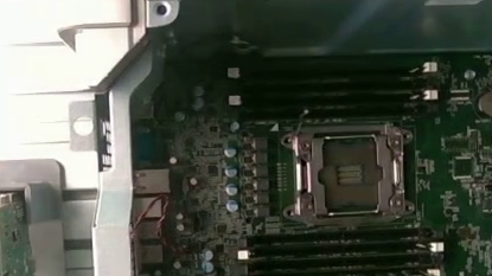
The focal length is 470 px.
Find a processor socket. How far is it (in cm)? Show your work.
Location: (349, 166)
Edge pixels: (295, 177), (402, 174)
Size in the image = sqrt((402 - 295)^2 + (177 - 174)^2) = 107 px
Actual size: about 8.3 cm
Distance = focal length * actual size / size in the image = 470 * 8.3 / 107 = 36.5 cm
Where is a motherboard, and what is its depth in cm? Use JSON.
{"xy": [327, 225], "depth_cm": 36.0}
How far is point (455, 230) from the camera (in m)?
0.367
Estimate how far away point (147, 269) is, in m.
0.348
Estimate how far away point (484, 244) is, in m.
0.368
